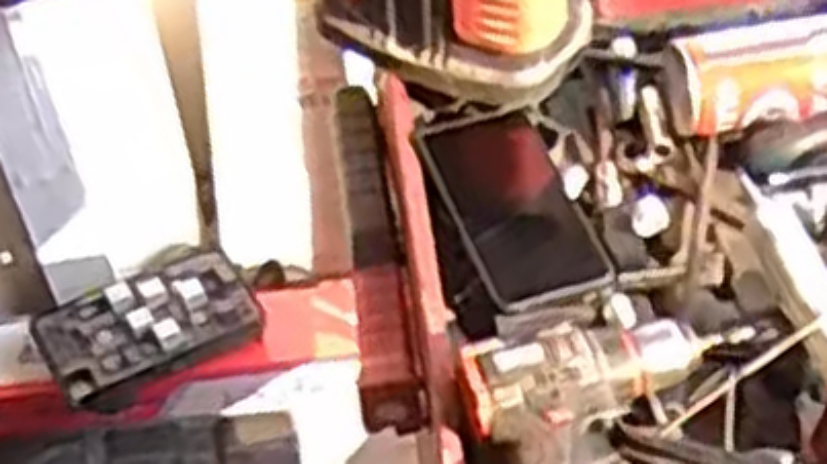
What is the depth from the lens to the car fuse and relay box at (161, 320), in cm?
175.4
